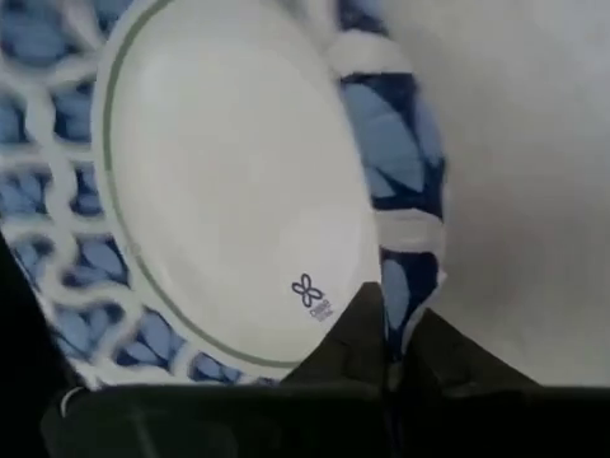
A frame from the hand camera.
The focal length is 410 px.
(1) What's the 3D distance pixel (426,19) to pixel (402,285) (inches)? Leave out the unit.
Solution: 3
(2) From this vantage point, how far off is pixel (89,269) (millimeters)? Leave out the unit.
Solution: 177
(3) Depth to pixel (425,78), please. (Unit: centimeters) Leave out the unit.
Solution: 12
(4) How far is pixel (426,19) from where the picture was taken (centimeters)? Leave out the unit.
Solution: 12
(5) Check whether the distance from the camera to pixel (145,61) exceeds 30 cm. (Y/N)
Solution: N
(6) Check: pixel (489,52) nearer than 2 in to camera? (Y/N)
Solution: N
